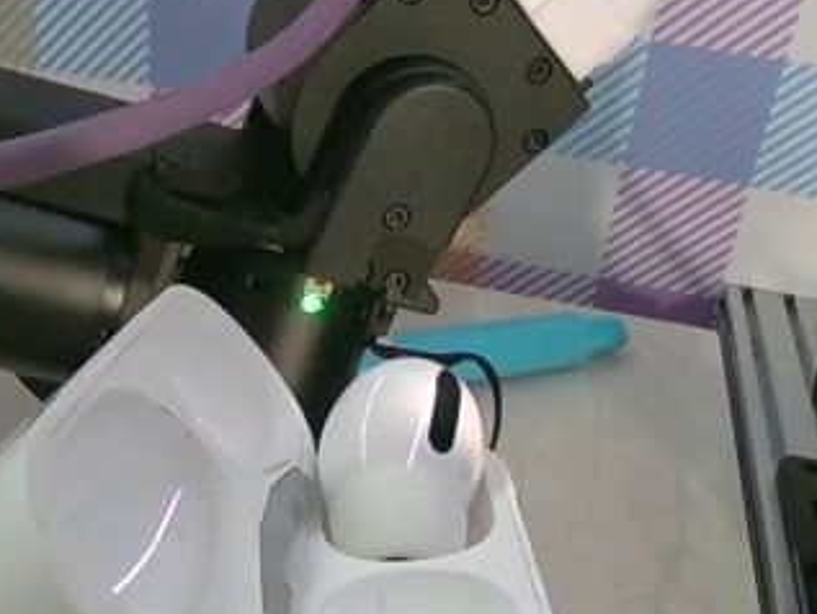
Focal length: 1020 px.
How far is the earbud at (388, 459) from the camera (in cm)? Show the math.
Actual span ≈ 1.4 cm
Opposite edges: (318, 459), (483, 459)
Apparent span = 483 - 318 = 165 px
Distance from the camera = focal length * actual span / apparent span = 1020 * 1.4 / 165 = 8.7 cm
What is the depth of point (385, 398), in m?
0.088
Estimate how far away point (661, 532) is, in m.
0.493
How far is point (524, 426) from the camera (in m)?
0.556
